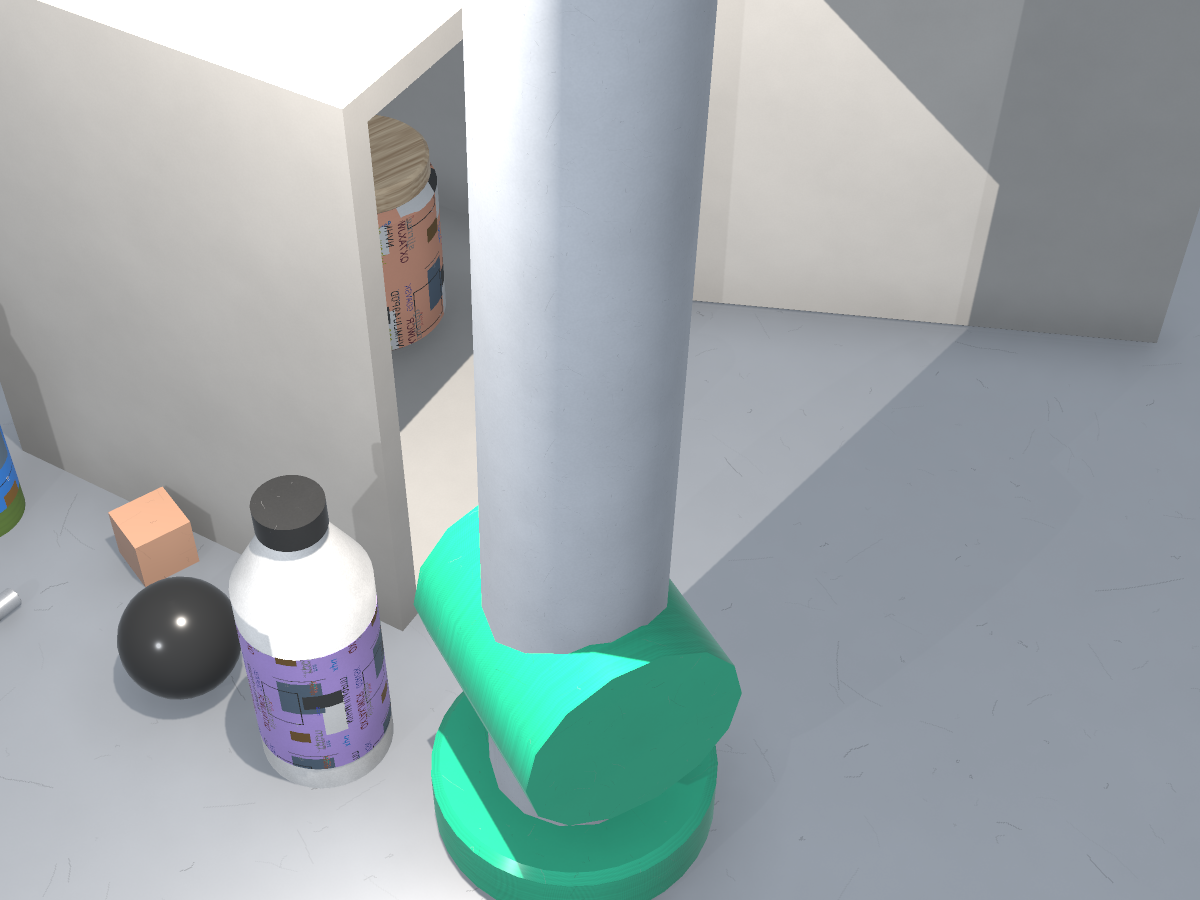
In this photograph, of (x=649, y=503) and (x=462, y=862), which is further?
(x=462, y=862)

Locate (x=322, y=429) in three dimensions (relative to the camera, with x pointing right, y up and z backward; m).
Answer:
(-0.123, 0.009, -0.772)

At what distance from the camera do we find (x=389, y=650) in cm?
84.0

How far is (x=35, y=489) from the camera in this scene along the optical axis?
35.93 inches

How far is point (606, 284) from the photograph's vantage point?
52.5 cm

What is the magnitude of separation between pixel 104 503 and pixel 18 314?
0.376 feet

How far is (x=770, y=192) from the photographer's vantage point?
37.65 inches

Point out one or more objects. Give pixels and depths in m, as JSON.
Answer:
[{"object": "cube", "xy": [154, 536], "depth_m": 0.851}, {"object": "bottle", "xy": [311, 639], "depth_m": 0.710}]

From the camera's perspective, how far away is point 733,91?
0.913 meters

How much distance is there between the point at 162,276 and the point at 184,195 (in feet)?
0.189

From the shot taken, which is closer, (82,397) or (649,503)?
(649,503)

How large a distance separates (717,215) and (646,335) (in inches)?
17.27

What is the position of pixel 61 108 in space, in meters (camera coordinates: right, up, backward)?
(-0.222, 0.141, -0.720)

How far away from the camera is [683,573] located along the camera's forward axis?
0.876m

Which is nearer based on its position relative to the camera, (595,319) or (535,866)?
(595,319)

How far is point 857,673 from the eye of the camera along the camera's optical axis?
0.833 metres

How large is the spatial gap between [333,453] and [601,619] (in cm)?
19.6

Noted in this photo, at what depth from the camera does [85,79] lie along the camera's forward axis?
69.9 centimetres
